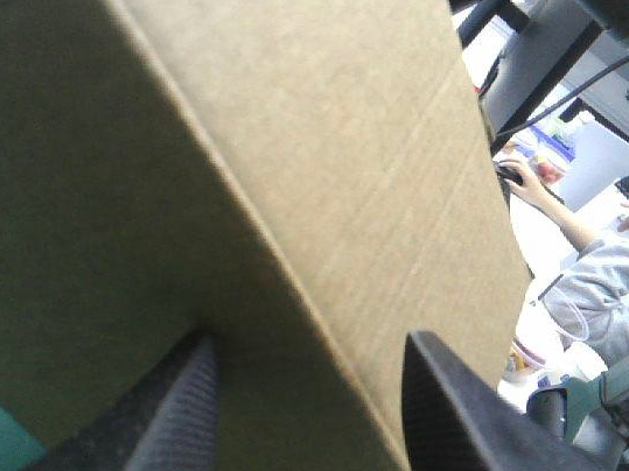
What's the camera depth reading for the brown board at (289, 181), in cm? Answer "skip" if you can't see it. 11.4
